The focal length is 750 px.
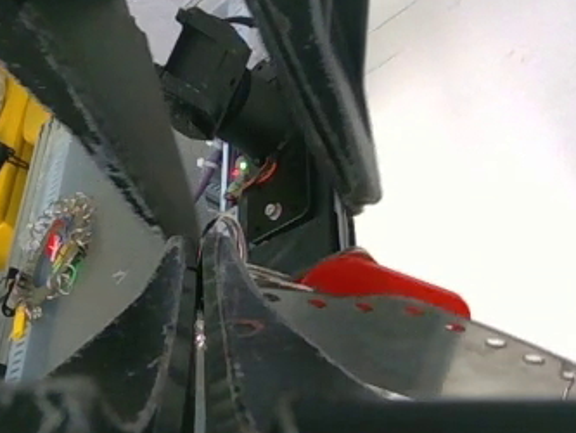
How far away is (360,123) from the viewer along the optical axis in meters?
0.164

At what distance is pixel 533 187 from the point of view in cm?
44.2

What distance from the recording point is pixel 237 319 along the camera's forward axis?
9.8 centimetres

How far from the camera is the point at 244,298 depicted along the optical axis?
0.348 feet

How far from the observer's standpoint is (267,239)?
595 millimetres

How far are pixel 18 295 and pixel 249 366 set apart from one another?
87.8 cm

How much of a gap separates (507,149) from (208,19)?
27.5cm

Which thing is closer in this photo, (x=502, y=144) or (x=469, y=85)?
(x=502, y=144)

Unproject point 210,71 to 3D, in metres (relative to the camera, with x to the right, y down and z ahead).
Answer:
(-0.066, -0.120, 0.612)

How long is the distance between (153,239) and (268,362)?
660mm

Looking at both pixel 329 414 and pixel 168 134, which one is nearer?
pixel 329 414

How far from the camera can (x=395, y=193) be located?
520 millimetres

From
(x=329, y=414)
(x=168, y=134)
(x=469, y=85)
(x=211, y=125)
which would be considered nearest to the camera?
(x=329, y=414)

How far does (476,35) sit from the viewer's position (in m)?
0.525

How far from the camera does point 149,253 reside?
0.728m

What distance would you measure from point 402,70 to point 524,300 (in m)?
0.219

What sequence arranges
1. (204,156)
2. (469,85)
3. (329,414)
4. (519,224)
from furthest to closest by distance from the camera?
(204,156), (469,85), (519,224), (329,414)

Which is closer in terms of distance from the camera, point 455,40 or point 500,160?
point 500,160

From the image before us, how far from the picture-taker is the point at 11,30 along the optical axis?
144mm

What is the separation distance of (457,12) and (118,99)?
16.97 inches

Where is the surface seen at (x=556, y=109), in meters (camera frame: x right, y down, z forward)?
(0.156, -0.063, 0.453)

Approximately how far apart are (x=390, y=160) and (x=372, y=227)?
0.172ft

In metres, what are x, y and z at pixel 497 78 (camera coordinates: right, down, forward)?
(0.134, -0.090, 0.496)
